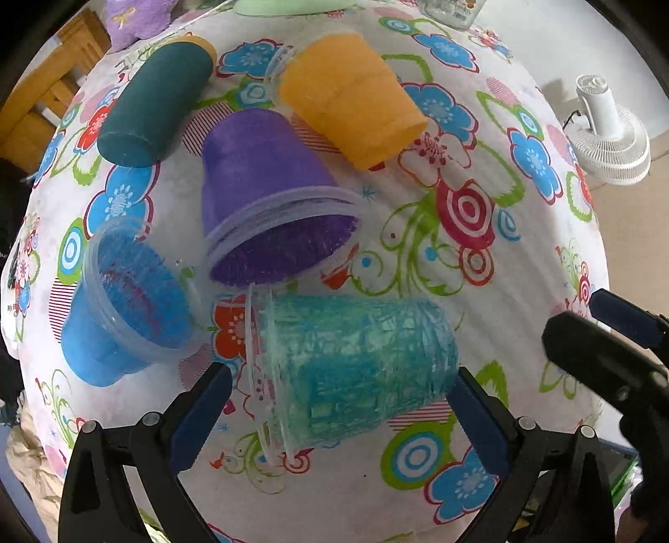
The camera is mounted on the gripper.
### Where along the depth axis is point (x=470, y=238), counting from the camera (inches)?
6.1 in

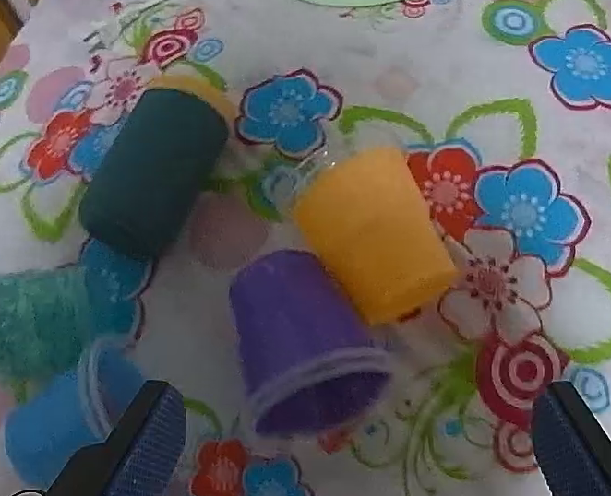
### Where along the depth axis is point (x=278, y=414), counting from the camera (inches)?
10.3 in

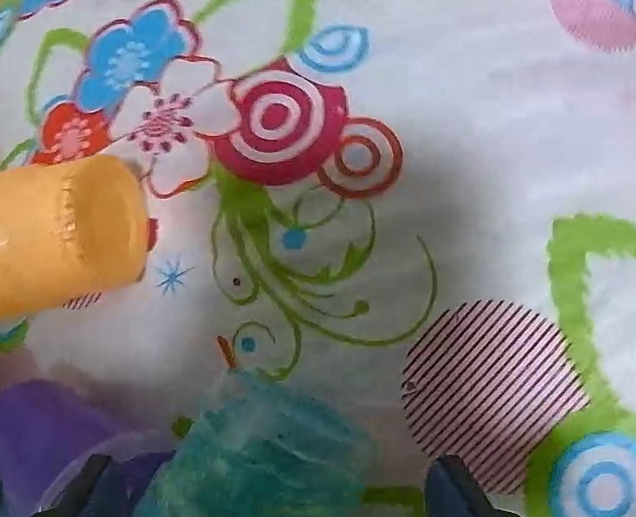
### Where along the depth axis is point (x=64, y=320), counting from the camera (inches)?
8.6 in

